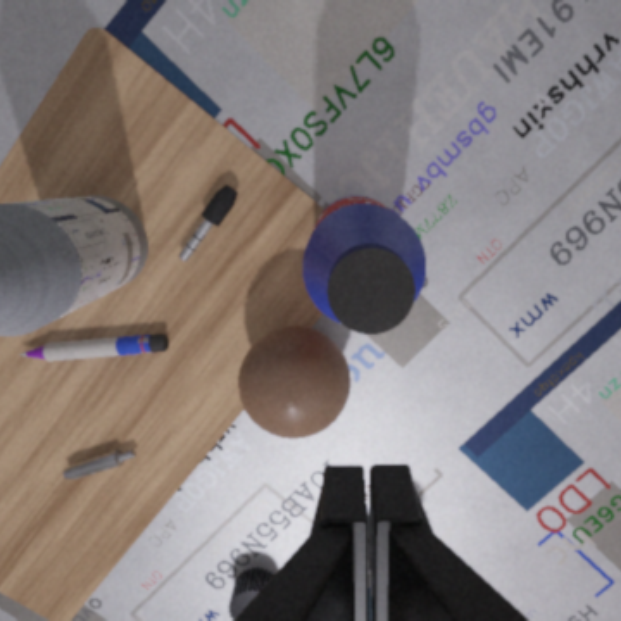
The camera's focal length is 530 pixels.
(1) As the gripper's camera sees it, which way, up or down, to aim at the plug near column 211, row 218?
Solution: Up
(2) In this image, is the ball less than 70 millimetres from the tips of the fingers? Yes or no?
Solution: No
(3) I need the distance from the fingertips to the bottle near column 364, row 271. Roughly is fine. Write numbers in words.
Solution: Eighty-eight millimetres
(4) Which way, and how far, should the hand shift sideways to be centered on the gear? Roughly is fine. Write numbers in words.
Solution: Seventy-three millimetres to the left
(5) What's the straight-line gap from fingertip to the bottle near column 11, row 266? Roughly is fine. Write numbers in words.
Solution: One hundred seventy-nine millimetres
(6) Is the plug near column 97, row 464 within a radius of 100 millimetres around the gripper fingertips? Yes or no?
Solution: No
(7) Distance from the end of the fingers to the marker near column 100, row 347, please. Roughly is fine. Write numbers in words.
Solution: Two hundred seventy-four millimetres
(8) Fingertips to the spot at column 356, row 168, what's the distance? Roughly is fine. Write numbers in words.
Solution: Two hundred forty-seven millimetres
